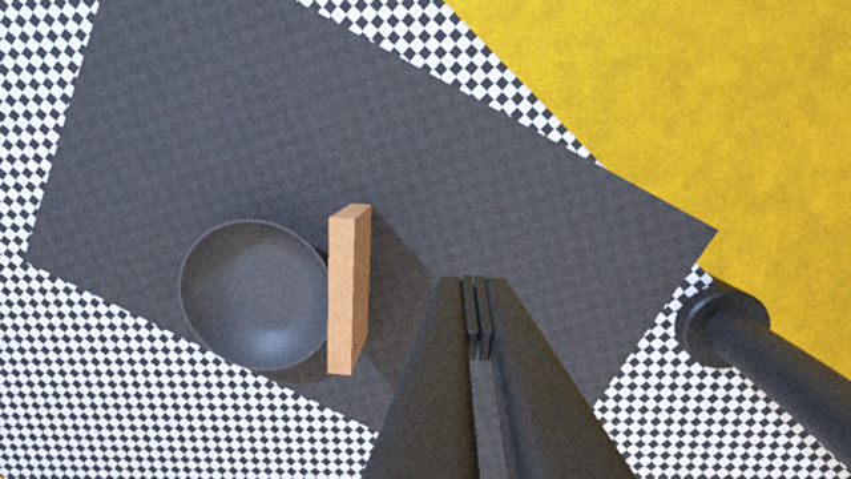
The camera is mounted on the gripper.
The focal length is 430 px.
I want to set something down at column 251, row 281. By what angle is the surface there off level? Around 0°.
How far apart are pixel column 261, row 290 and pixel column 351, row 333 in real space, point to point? Around 6 inches.
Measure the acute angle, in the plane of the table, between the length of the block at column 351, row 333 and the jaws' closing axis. Around 88°.
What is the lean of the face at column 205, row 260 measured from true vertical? Around 45°.
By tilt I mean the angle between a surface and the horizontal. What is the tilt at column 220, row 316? Around 37°.
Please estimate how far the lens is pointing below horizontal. Around 77°.
